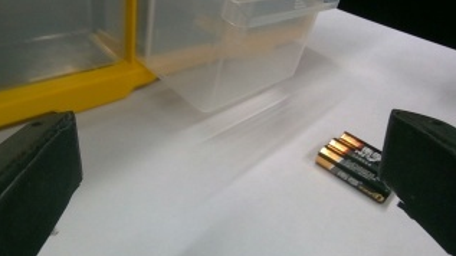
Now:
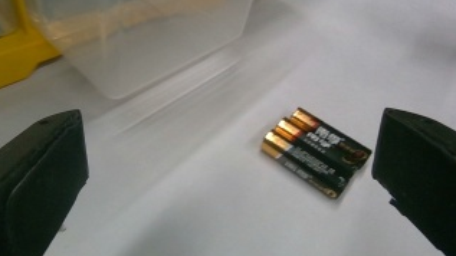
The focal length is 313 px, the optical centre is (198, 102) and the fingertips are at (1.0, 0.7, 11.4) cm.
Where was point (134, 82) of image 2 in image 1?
[219, 100]
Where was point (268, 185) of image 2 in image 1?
[323, 189]
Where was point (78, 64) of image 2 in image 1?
[174, 85]
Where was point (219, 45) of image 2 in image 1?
[275, 81]
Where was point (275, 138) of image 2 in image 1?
[328, 152]
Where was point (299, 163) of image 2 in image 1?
[350, 172]
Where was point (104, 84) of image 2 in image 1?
[196, 100]
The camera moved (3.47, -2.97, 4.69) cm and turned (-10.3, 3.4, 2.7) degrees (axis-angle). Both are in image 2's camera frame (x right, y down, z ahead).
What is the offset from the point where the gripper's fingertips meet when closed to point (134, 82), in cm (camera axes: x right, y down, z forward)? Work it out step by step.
Match in image 1: (219, 100)
Lens distortion: small
With the camera's turn undone = (219, 100) rotated by (10.3, -3.4, -2.7) degrees = (199, 43)
Parallax in x = 199 - 134 = 65 px
Pixels from centre = 199 - 198 = 1 px
Depth = (focal length × move right - pixels from centre × move ahead) / parallax = (313 × 3.47 - 1 × 4.69) / 65 = (1086.11 - 4.69) / 65 = 1081.42 / 65 = 16.6 cm
Right of the camera = (x - centre x) × depth / focal length = (134 - 198) × 16.6 / 313 = -3.4 cm
Down from the camera = (y - centre y) × depth / focal length = (82 - 102) × 16.6 / 313 = -1.1 cm
From the fingertips = (right, down, depth) - fingertips = (-3.4, -1.1, 16.6) - (1.0, 0.7, 11.4) = (-4.4, -1.8, 5.2) cm
Between the fingers? no
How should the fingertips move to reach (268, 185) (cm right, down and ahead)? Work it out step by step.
Match in image 1: (323, 189)
Lens distortion: small
With the camera's turn undone = (323, 189) rotated by (10.3, -3.4, -2.7) degrees = (301, 124)
Parallax in y = 124 - 185 = -61 px
Pixels from centre = 124 - 102 = 22 px
Depth = (focal length × move down - pixels from centre × move ahead) / parallax = (313 × (-2.97) - 22 × 4.69) / (-61) = (-929.61 - 103.18) / (-61) = -1032.79 / (-61) = 16.9 cm
Right of the camera = (x - centre x) × depth / focal length = (268 - 198) × 16.9 / 313 = 3.8 cm
Down from the camera = (y - centre y) × depth / focal length = (185 - 102) × 16.9 / 313 = 4.5 cm
From the fingertips = (right, down, depth) - fingertips = (3.8, 4.5, 16.9) - (1.0, 0.7, 11.4) = (2.8, 3.8, 5.5) cm
Between the fingers? no
